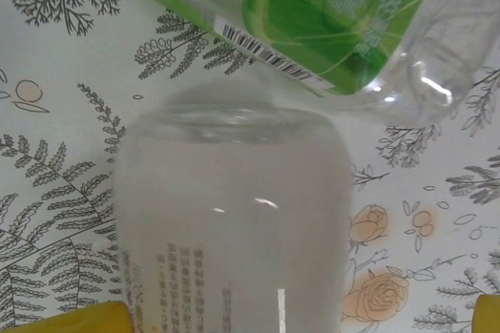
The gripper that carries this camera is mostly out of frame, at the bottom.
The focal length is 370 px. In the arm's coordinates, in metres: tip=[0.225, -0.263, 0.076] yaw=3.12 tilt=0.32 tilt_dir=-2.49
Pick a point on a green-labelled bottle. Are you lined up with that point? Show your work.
Green-labelled bottle: at (337, 9)
Spot straight below the gripper: (260, 228)
Error right in the picture ≈ 0.010 m
Error up in the picture ≈ 0.072 m
Picture right, in the arm's axes = (cos(yaw), sin(yaw)) = (cos(3.12), sin(3.12)) = (-1.000, 0.022)
Picture up, in the arm's axes = (-sin(yaw), cos(yaw)) = (-0.022, -1.000)
Move = error right * picture right + error up * picture up = 0.010 * (-1.000, 0.022) + 0.072 * (-0.022, -1.000) = (-0.012, -0.072) m
Goal = tip + move = (0.225, -0.263) + (-0.012, -0.072) = (0.213, -0.335) m
Length of the move = sqrt((-0.012)^2 + (-0.072)^2) = 0.073 m
Lined up (within 0.02 m)? 0.073 >= 0.02, so no
